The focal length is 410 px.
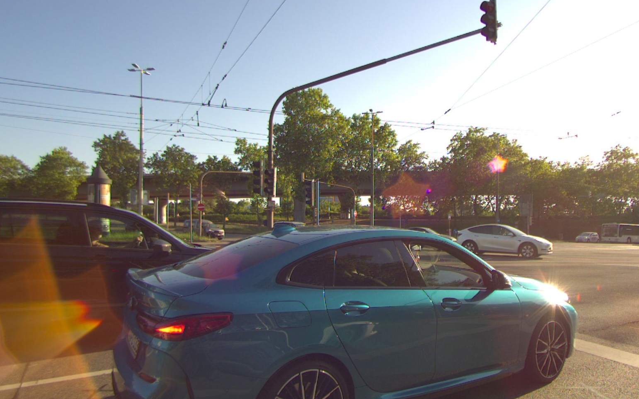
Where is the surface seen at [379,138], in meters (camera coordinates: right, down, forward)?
(7.97, -7.64, 53.92)

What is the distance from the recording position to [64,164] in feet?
254

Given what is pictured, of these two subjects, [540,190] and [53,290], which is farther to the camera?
[540,190]

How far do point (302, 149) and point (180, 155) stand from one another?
37.2 m

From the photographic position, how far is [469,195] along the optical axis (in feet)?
221

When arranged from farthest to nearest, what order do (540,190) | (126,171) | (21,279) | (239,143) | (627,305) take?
(126,171) > (540,190) > (239,143) > (627,305) > (21,279)

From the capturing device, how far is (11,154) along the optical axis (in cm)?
8227

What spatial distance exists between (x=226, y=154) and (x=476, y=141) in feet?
129

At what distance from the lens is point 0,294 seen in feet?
14.1

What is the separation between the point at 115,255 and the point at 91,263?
25 cm

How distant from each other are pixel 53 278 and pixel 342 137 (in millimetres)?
45969

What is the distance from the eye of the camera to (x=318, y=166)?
57.7 meters

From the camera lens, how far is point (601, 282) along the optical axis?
10098mm

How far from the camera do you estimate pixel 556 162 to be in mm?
72286

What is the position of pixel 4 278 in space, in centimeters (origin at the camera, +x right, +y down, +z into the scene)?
(-327, 80, 435)

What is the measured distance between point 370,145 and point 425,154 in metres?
33.1

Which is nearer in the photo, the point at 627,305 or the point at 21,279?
the point at 21,279

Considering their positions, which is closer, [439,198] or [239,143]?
[239,143]

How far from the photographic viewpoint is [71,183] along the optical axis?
78.3 meters

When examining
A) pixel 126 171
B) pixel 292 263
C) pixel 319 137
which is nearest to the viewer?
pixel 292 263

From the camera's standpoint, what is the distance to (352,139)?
54291 mm

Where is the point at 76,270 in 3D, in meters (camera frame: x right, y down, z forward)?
(-2.72, 0.77, 4.66)

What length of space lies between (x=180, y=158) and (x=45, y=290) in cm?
7587
